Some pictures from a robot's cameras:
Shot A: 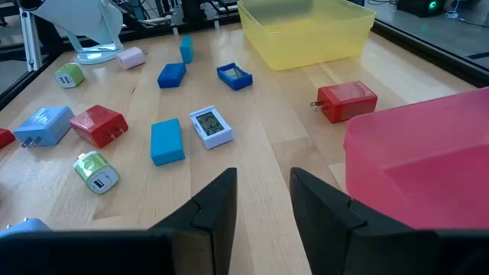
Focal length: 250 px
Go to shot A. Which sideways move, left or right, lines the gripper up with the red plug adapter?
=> Left.
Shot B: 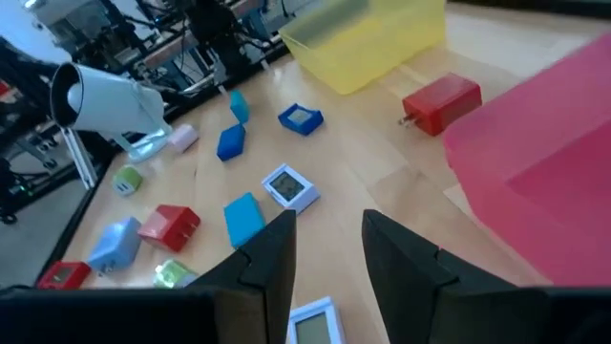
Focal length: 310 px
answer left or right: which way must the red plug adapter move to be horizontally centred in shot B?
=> Left.
